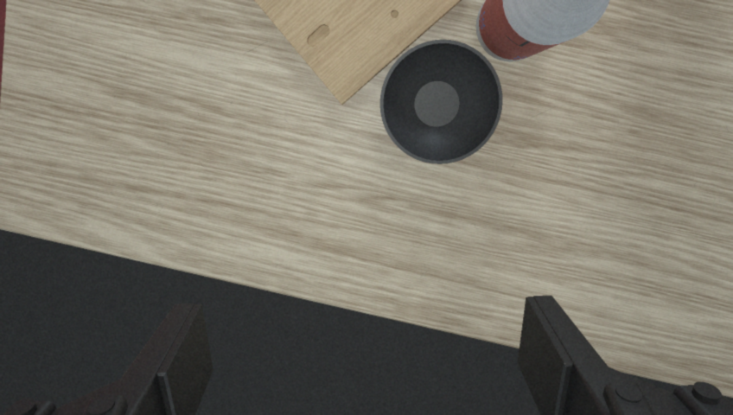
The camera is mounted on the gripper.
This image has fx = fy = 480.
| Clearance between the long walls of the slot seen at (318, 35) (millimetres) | 10 millimeters |
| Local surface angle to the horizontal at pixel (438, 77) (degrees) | 35° |
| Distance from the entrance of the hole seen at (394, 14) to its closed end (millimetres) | 3 millimeters |
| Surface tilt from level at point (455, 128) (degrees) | 39° |
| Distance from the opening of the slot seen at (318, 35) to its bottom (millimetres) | 4 millimeters |
